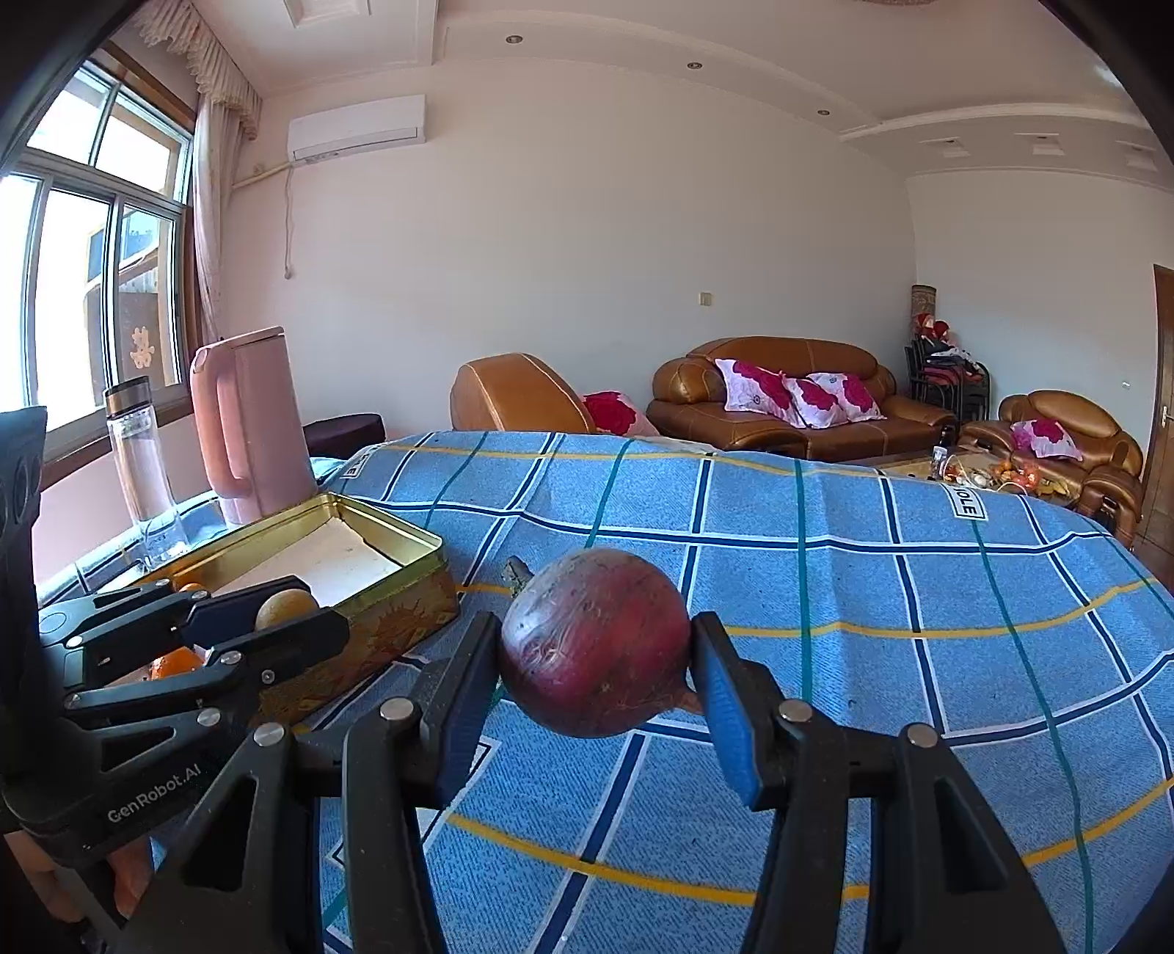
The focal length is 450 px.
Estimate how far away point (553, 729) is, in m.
0.101
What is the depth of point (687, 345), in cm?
271.0
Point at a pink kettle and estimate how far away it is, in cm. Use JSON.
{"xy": [254, 423], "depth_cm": 38.6}
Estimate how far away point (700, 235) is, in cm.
246.1
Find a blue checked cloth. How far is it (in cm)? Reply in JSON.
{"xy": [881, 588], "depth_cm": 25.1}
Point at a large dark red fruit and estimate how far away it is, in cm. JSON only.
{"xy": [596, 643], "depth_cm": 9.5}
